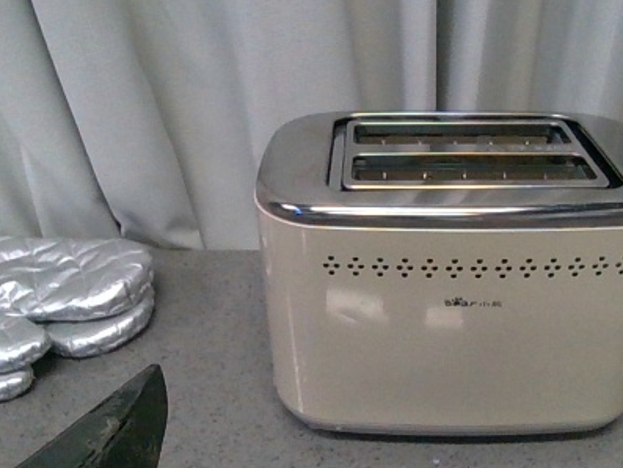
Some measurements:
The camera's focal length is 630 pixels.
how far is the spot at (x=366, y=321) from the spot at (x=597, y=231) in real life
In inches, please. 5.3 in.
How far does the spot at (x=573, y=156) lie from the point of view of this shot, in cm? 36.9 cm.
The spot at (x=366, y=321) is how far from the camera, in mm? 353 mm.
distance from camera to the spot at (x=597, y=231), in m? 0.316 m.
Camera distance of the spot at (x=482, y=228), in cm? 31.5 cm.
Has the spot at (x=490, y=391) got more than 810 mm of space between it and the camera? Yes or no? No.
